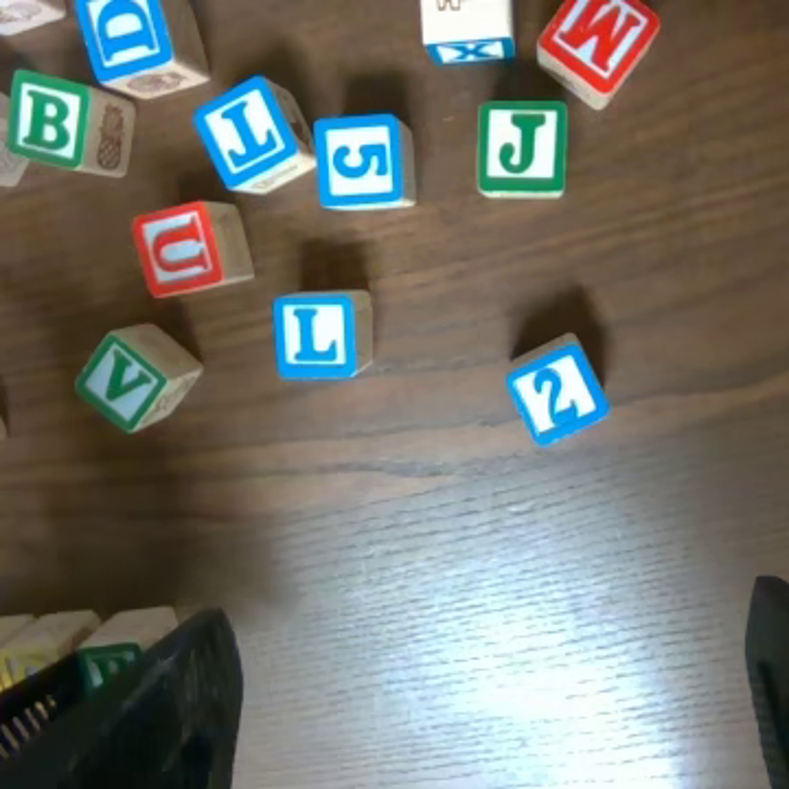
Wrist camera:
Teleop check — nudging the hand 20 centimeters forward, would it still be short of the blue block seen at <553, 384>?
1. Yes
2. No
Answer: 2
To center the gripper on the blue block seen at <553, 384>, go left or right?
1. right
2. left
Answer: 1
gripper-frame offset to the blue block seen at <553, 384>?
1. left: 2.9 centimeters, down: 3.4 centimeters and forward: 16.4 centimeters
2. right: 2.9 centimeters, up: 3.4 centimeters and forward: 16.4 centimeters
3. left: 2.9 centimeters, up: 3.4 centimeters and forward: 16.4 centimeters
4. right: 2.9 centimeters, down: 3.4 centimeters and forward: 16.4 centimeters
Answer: 4
